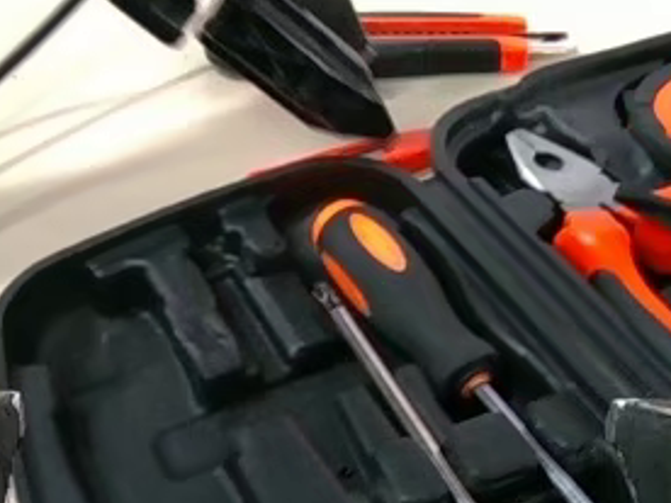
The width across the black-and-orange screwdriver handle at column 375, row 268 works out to 0.022 m.
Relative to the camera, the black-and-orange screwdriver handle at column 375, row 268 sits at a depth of 0.279 m.
